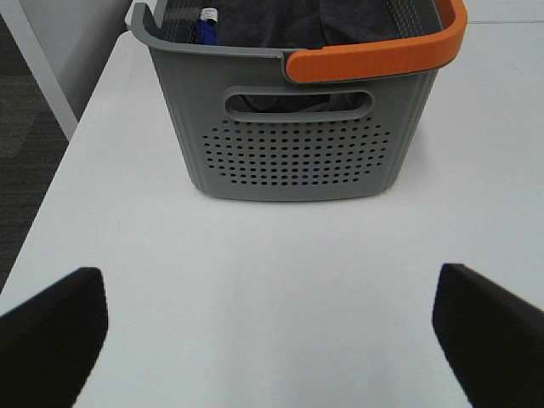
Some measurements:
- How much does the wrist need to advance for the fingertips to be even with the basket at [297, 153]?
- 0.267m
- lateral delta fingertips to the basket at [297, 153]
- right: 0.029m
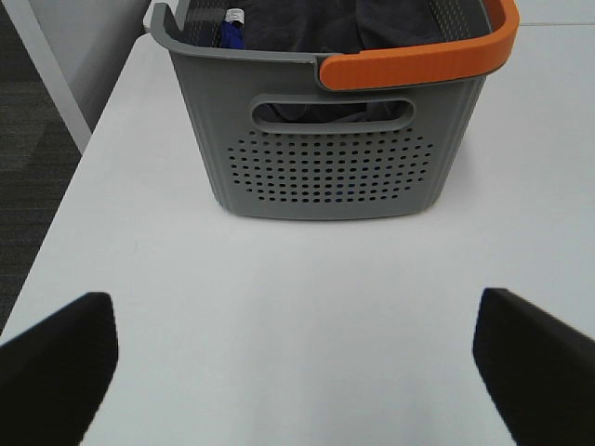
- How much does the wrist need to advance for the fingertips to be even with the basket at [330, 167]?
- 0.267m
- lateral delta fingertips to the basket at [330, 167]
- right: 0.033m
